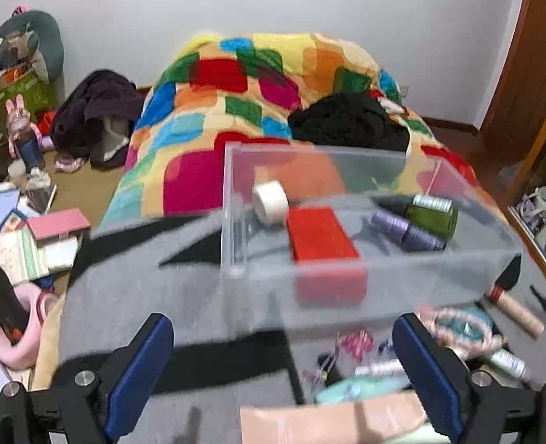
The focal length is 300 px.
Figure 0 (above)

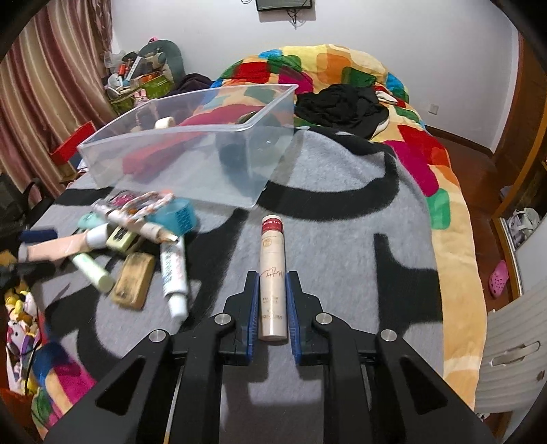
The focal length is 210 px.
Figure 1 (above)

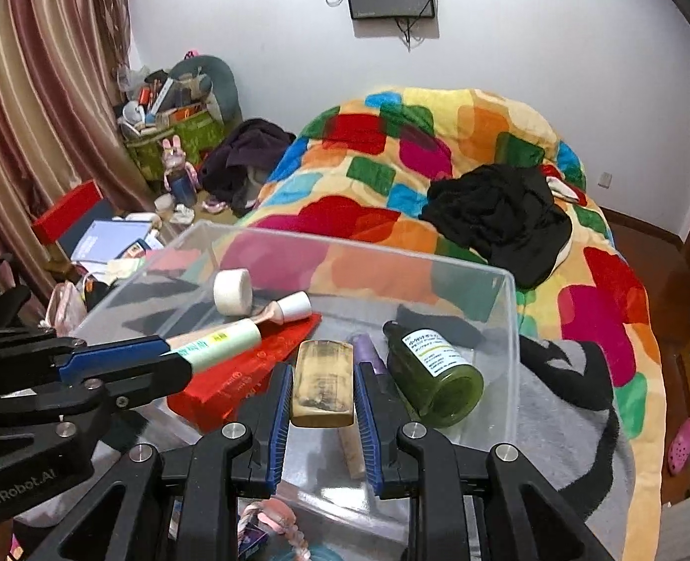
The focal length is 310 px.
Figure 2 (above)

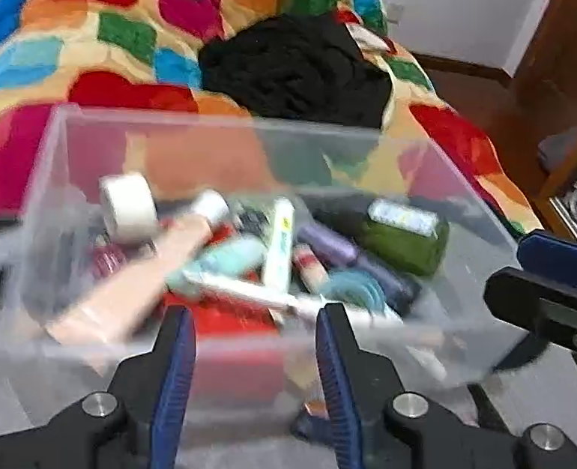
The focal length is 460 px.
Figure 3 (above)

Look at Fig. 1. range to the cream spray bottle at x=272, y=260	12 cm.
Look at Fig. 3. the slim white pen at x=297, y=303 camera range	22 cm.
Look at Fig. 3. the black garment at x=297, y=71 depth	68 cm.
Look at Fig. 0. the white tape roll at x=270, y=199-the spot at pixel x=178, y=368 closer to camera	The spot at pixel x=178, y=368.
